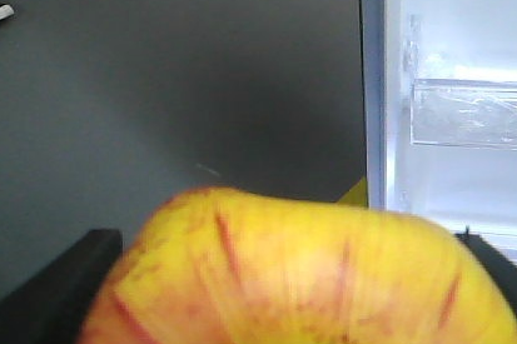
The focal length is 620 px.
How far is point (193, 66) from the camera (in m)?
1.66
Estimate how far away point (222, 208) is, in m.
0.09
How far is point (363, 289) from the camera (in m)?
0.08
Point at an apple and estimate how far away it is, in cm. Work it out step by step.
Position in the image: (259, 319)
Opposite edges: (88, 314), (512, 314)
Apparent size = 512 - 88 = 424 px
Physical size ≈ 5.8 cm
Depth = focal length * physical size / apparent size = 620 * 5.8 / 424 = 8.5 cm
